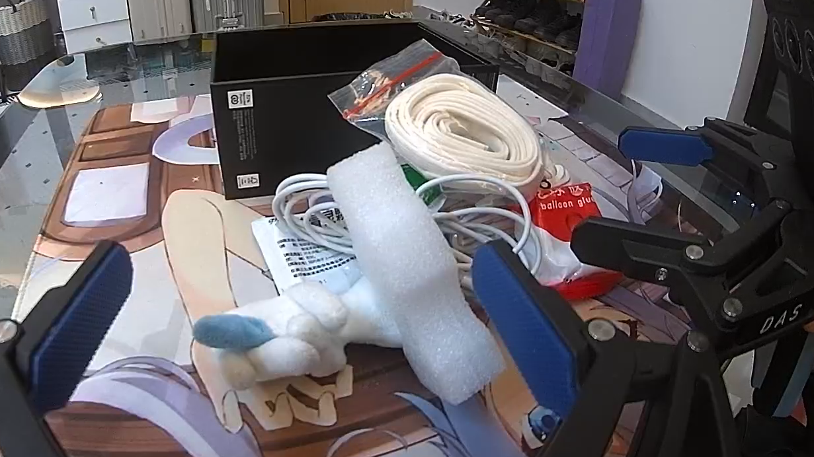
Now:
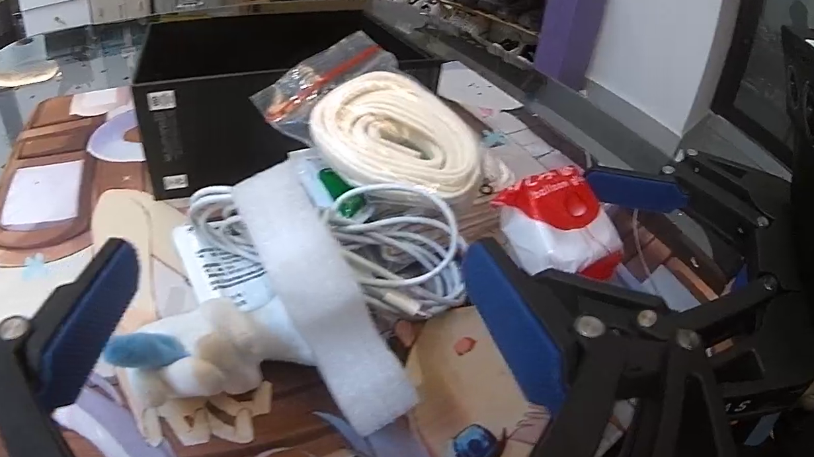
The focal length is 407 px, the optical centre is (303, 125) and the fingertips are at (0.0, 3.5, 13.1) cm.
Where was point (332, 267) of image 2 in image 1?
[429, 239]
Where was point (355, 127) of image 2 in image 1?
[427, 123]
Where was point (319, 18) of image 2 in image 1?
[380, 29]
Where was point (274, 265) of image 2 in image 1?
[374, 238]
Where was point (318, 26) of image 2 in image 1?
[381, 35]
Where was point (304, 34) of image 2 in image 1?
[369, 42]
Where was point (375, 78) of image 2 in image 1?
[442, 79]
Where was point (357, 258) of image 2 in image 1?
[444, 237]
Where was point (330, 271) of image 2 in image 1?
[428, 243]
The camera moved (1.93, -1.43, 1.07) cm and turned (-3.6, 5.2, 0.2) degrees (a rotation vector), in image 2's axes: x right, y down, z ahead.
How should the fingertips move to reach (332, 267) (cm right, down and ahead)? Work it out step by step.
In image 1: (429, 239)
Lens distortion: small
With the camera's turn undone = (429, 239) rotated by (3.6, -5.2, -0.2) degrees = (388, 209)
Shift in y = 209 − 267 = -58 px
Pixels from centre = 209 − 125 = 84 px
Depth = (focal length × move down − pixels from centre × move ahead) ÷ shift = (407 × (-1.43) − 84 × 1.07) ÷ (-58) = (-582.01 − 89.88) ÷ (-58) = -671.89 ÷ (-58) = 11.6 cm
Right of the camera ≈ 0.9 cm
Down from the camera ≈ 4.2 cm
Offset = (right, down, depth) − fingertips = (0.9, 4.2, 11.6) − (0.0, 3.5, 13.1) = (0.9, 0.7, -1.5) cm
Would closing now pinch that exact spot? yes
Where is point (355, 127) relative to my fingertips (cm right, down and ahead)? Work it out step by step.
In image 1: (427, 123)
Lens distortion: too large to triangulate
Depth ≈ 18.6 cm
Right of the camera = (x − centre x) × depth ÷ focal length = (355 − 303) × 18.6 ÷ 407 = 2.4 cm
Down from the camera = (y − centre y) × depth ÷ focal length = (127 − 125) × 18.6 ÷ 407 = 0.1 cm
Offset = (right, down, depth) − fingertips = (2.4, 0.1, 18.6) − (0.0, 3.5, 13.1) = (2.4, -3.4, 5.5) cm
Would closing now pinch that exact spot? no
